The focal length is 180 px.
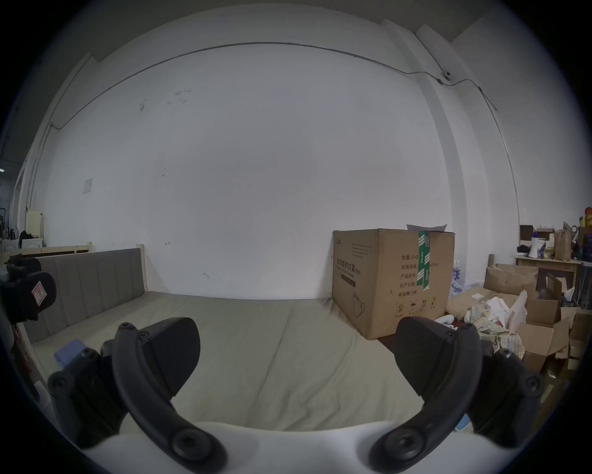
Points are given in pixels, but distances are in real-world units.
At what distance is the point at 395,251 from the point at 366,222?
0.676m

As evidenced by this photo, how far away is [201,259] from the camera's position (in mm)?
1149

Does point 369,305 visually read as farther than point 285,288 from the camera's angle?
No

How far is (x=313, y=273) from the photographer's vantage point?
1.250m

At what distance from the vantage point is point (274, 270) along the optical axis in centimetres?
121.6

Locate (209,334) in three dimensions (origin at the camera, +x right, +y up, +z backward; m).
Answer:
(-0.394, -0.443, -0.653)

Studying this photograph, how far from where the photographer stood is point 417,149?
54.01 inches

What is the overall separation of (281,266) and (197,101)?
164.8 cm

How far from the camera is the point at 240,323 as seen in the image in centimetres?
80.6

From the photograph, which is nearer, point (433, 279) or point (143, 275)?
point (433, 279)

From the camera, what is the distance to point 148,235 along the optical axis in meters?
1.084

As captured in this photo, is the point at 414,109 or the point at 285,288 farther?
the point at 414,109

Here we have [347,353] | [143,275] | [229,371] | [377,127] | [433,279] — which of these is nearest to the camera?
[229,371]

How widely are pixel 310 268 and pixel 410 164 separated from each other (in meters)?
1.364

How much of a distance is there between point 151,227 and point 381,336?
66.55 inches

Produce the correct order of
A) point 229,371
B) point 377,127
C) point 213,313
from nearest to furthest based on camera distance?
point 229,371 → point 213,313 → point 377,127

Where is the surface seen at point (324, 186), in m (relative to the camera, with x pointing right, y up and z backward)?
(0.209, 0.374, -1.251)

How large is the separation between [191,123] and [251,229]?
1084 millimetres

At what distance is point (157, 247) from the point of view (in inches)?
43.26

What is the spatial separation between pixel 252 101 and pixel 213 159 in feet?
2.061

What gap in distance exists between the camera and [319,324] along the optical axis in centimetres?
83.8

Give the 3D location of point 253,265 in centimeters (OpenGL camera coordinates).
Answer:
(-30.0, -19.6, -119.7)

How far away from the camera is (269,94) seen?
1188 mm
